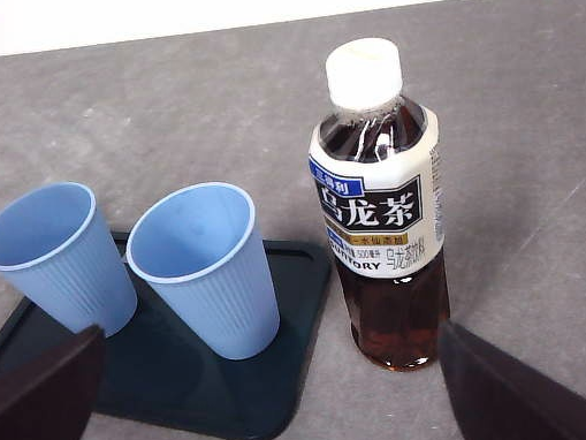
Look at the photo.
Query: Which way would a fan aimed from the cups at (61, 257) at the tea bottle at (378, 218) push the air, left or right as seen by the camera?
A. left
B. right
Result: B
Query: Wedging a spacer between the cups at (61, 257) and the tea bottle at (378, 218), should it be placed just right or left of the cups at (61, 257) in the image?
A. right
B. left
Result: A
